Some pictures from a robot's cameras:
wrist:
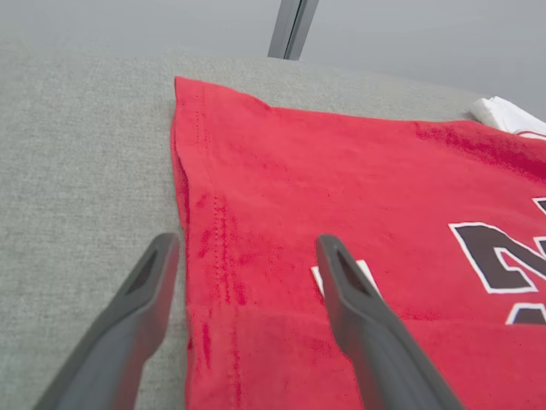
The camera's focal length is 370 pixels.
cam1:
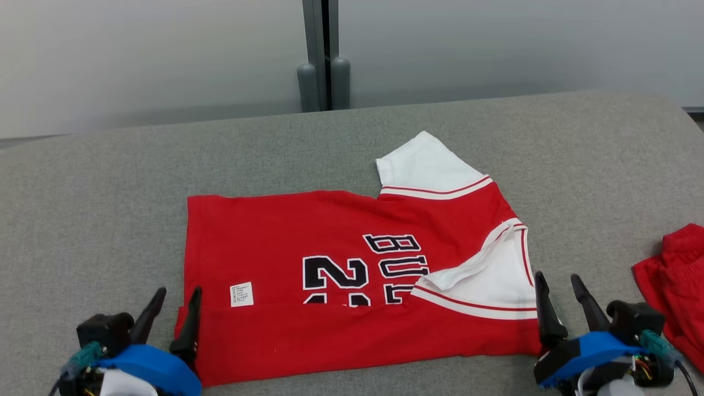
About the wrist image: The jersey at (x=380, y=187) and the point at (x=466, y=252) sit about six centimetres from each other.
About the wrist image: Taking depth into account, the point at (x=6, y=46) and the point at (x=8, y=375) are twenty-five centimetres apart.
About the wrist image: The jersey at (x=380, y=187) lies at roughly twenty-two centimetres from the camera.
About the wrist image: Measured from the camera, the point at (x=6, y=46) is twenty-six centimetres away.
